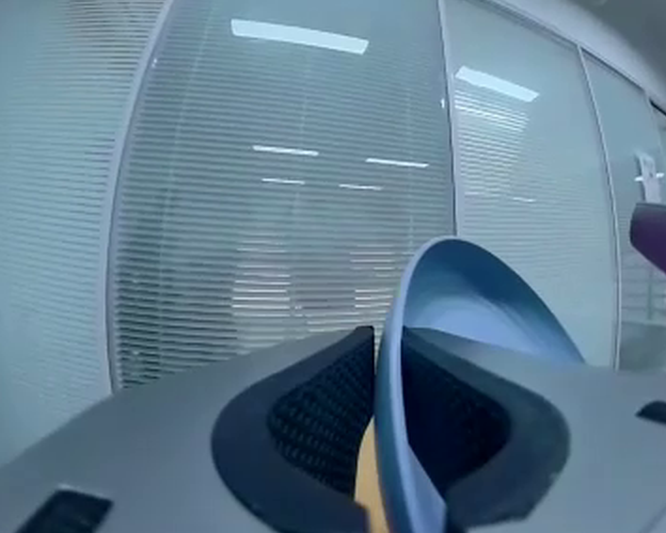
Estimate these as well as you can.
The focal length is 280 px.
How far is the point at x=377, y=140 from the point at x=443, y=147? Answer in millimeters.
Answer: About 249 mm.
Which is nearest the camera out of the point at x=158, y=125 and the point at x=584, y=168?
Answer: The point at x=158, y=125.
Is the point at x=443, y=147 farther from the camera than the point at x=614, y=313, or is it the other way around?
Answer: The point at x=614, y=313.
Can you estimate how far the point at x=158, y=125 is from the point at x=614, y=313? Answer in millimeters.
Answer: About 2109 mm.
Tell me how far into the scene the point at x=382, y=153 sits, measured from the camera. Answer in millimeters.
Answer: About 848 mm.
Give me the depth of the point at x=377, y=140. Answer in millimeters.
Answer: About 840 mm.
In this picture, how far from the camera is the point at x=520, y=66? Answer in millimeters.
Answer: About 913 mm.
